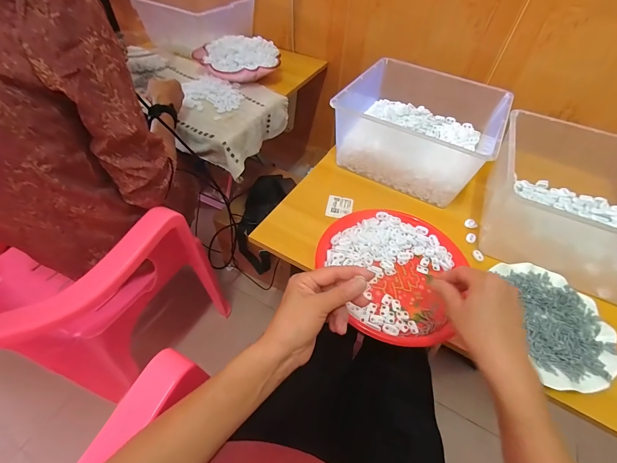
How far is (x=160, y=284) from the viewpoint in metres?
0.649

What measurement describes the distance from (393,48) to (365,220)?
639 millimetres

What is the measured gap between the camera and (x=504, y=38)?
0.736 metres

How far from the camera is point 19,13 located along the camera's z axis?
12.01 inches

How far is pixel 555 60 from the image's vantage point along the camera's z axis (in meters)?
0.731

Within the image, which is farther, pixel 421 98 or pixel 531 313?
pixel 421 98

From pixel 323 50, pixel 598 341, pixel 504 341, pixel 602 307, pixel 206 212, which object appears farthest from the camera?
pixel 206 212

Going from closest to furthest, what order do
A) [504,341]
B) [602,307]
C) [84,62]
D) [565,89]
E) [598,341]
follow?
[504,341], [84,62], [598,341], [602,307], [565,89]

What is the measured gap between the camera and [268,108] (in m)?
0.774

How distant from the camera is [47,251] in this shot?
513 mm

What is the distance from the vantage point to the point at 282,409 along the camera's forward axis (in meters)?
0.526

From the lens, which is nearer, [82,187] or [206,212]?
[82,187]

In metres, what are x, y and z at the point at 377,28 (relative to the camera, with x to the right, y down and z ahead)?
(0.200, -0.586, 0.858)

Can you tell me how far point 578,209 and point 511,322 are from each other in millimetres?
462

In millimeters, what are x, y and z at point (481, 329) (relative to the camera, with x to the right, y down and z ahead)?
(171, 96, 293)

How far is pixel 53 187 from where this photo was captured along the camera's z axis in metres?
0.408

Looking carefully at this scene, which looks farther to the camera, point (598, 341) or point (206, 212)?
point (206, 212)

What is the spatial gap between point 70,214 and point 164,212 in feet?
0.419

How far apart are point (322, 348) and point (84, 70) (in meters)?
0.558

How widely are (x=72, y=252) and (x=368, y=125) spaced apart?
603 mm

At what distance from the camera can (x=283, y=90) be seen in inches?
33.70

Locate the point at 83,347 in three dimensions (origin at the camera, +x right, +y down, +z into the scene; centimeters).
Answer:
(-45.8, 23.6, 60.5)

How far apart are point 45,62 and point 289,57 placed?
0.783 metres
